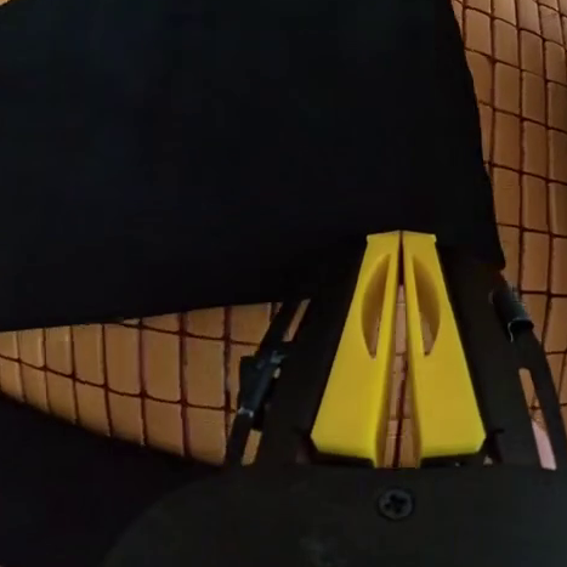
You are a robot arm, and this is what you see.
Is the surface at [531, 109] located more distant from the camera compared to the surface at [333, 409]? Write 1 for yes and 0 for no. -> 1
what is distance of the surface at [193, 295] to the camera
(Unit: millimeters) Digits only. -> 193
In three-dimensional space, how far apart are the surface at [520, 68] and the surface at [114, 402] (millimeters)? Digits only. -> 365
